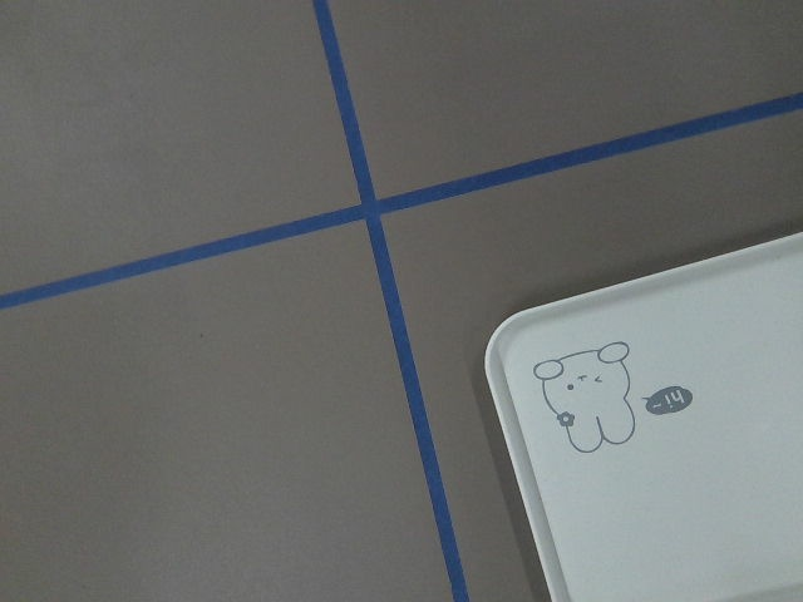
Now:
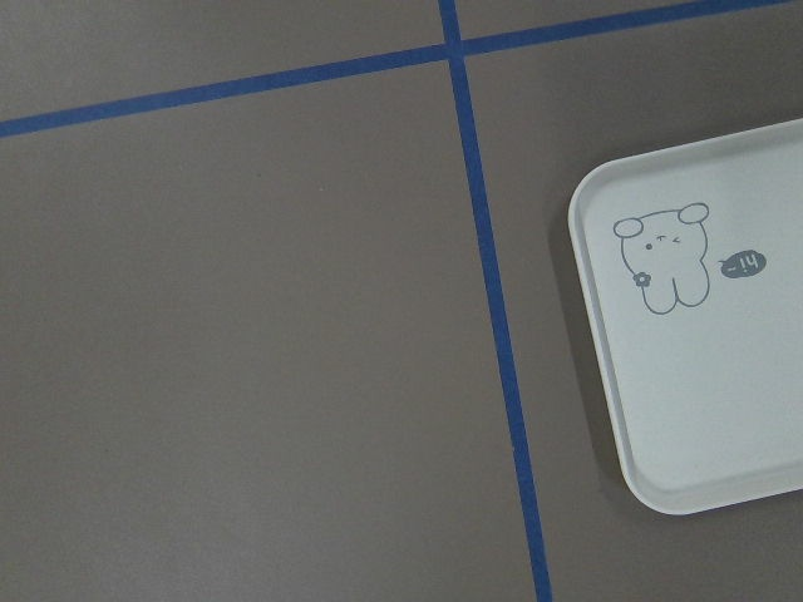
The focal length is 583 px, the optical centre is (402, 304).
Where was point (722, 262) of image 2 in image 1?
[646, 399]
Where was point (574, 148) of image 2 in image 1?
[490, 295]
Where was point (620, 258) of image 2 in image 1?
[542, 399]
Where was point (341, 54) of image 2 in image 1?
[267, 220]
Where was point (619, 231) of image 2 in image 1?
[539, 373]
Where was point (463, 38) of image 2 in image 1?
[378, 197]
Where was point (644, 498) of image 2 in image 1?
out of view
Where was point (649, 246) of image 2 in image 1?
[570, 386]
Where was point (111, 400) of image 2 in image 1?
[85, 544]
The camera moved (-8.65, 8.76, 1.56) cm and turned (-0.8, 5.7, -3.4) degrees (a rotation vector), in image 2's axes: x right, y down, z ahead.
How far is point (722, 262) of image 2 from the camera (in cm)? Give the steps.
Same point in image 1: (646, 399)
Lens distortion: small
Without the rotation = (646, 399) rotated by (0.8, -5.7, 3.4) degrees = (574, 400)
Parallax in x = 574 - 722 = -148 px
Pixels from centre = 574 - 402 = 172 px
Depth = (focal length * move right - pixels from centre * move ahead) / parallax = (583 * (-8.65) - 172 * 1.56) / (-148) = (-5042.95 - 268.32) / (-148) = -5311.27 / (-148) = 35.9 cm
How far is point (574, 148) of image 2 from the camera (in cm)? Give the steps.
Same point in image 1: (490, 295)
Lens distortion: small
Without the rotation = (490, 295) rotated by (0.8, -5.7, 3.4) degrees = (432, 290)
Parallax in x = 432 - 574 = -142 px
Pixels from centre = 432 - 402 = 30 px
Depth = (focal length * move right - pixels from centre * move ahead) / parallax = (583 * (-8.65) - 30 * 1.56) / (-142) = (-5042.95 - 46.8) / (-142) = -5089.75 / (-142) = 35.8 cm
